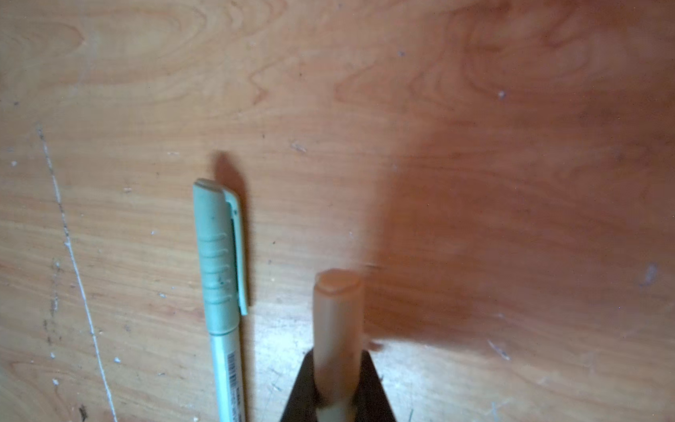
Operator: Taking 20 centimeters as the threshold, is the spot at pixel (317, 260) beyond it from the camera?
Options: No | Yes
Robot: No
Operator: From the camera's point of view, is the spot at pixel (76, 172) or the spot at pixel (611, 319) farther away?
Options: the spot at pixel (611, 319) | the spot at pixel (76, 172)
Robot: the spot at pixel (76, 172)
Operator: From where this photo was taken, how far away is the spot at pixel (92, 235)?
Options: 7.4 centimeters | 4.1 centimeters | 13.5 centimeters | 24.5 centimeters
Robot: 13.5 centimeters
